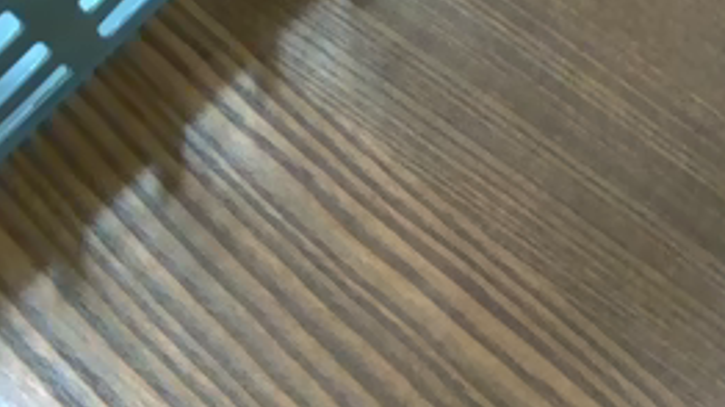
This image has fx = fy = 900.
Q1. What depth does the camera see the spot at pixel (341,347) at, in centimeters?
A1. 23.8 cm

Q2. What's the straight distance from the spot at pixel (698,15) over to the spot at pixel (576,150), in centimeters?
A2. 5.4 cm

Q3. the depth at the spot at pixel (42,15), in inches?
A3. 6.4 in

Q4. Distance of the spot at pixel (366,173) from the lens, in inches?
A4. 9.6 in

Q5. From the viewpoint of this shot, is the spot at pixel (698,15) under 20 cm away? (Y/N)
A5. N

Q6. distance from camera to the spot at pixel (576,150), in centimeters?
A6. 24.7 cm

